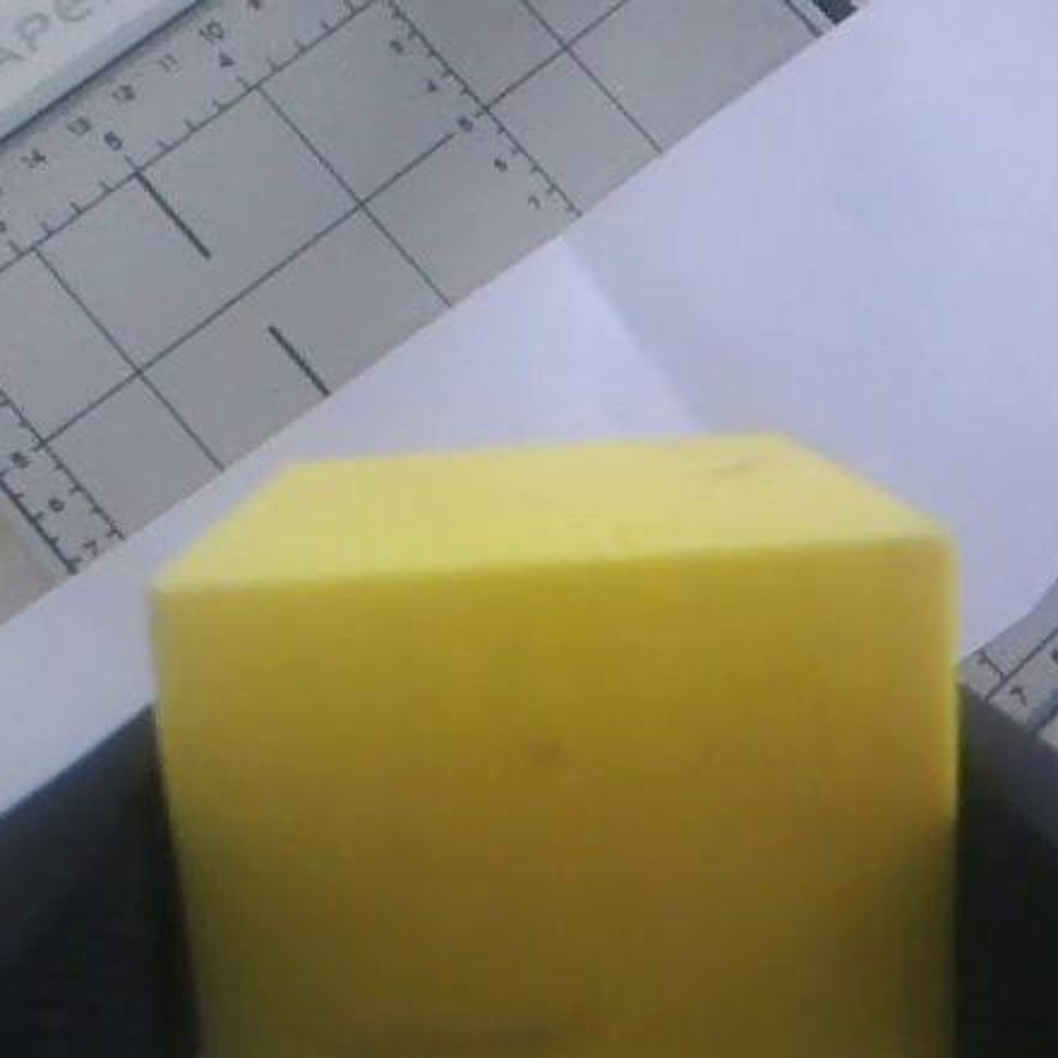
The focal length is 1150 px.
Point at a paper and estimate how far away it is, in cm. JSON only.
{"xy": [958, 257], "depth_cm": 22.4}
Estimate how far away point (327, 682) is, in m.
0.092
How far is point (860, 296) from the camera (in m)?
0.222
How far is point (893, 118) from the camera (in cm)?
23.0
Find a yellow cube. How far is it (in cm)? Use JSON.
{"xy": [557, 744], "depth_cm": 9.2}
